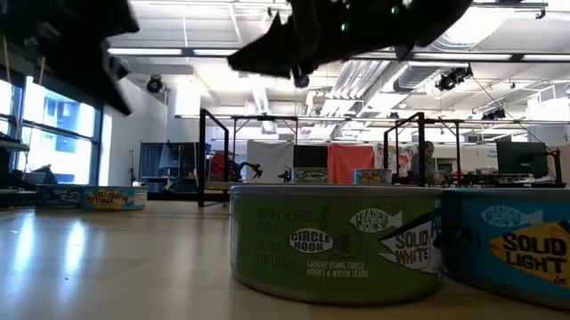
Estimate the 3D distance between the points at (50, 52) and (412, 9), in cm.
40.5
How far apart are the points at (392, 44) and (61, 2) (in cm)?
33.9
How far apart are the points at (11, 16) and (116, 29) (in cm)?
12.4
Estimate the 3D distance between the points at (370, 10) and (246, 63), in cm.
15.2
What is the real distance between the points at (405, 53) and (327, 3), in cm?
10.8
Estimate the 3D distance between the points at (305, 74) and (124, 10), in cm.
23.2
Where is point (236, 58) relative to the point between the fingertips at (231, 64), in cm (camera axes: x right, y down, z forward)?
0.9, -0.2, -1.6
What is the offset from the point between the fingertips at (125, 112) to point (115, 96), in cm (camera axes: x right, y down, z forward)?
-0.6, -1.7, -1.0
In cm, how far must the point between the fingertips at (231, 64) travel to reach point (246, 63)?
2.8
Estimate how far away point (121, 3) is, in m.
0.330
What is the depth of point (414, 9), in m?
0.338
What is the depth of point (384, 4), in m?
0.325
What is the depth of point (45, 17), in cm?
25.1
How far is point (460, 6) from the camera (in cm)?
32.9
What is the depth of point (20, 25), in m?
0.247
